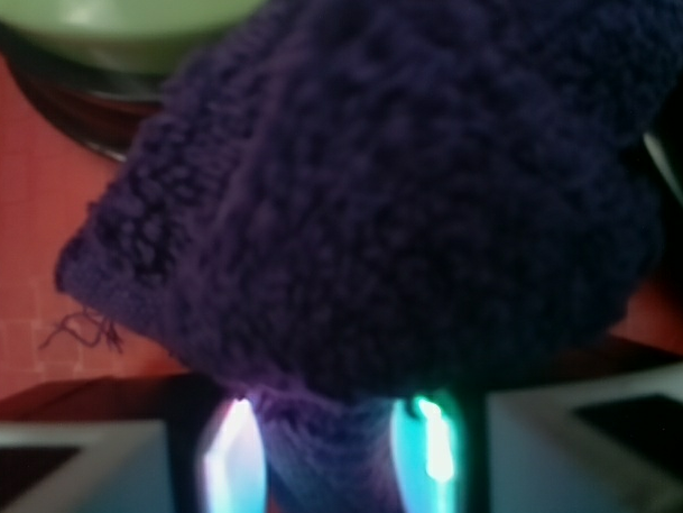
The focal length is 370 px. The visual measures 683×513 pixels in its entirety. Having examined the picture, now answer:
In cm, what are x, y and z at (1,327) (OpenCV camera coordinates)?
(-7.2, 1.5, 7.0)

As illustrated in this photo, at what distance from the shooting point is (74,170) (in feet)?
0.231

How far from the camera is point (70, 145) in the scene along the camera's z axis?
7.1cm

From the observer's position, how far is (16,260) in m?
0.070

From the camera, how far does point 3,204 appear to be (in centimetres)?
7.0

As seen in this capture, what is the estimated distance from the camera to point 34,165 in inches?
2.78

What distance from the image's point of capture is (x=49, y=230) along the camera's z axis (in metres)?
0.070

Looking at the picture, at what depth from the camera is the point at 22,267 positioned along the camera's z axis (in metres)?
0.070

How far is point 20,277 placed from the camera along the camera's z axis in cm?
7.0

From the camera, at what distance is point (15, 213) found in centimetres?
7.0

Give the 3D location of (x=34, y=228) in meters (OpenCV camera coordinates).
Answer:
(-0.064, -0.006, 0.070)

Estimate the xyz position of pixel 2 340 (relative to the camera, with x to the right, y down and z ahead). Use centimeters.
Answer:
(-7.2, 1.8, 7.0)
